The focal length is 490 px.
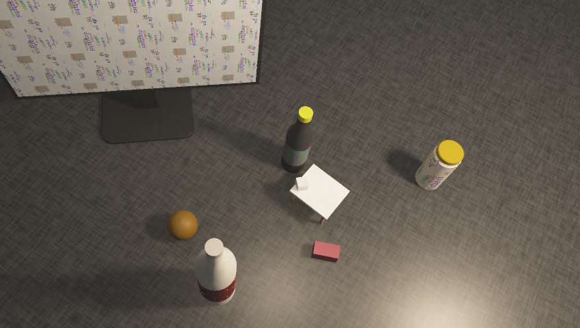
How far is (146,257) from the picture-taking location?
3.549 feet

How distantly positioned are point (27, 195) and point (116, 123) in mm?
257

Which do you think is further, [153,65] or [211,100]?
[211,100]

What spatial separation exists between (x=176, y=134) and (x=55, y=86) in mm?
285

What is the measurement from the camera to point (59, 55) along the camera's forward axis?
3.292 ft

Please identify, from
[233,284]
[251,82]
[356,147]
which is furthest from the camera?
[356,147]

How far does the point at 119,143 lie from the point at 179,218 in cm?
27.4

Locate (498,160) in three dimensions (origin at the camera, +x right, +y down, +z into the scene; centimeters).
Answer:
(54.7, -0.8, 129.5)

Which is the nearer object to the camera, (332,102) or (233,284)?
(233,284)

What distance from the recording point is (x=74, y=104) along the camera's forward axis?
123.0cm

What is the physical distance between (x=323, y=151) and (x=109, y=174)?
51.9 cm

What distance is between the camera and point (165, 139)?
3.969ft

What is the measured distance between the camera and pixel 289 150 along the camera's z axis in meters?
1.122

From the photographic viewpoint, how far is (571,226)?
1.232m

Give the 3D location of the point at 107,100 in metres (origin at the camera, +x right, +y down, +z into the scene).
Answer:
(-0.457, -0.160, 1.234)

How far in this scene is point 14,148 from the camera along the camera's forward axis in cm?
116.0

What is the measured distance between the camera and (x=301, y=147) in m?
1.093
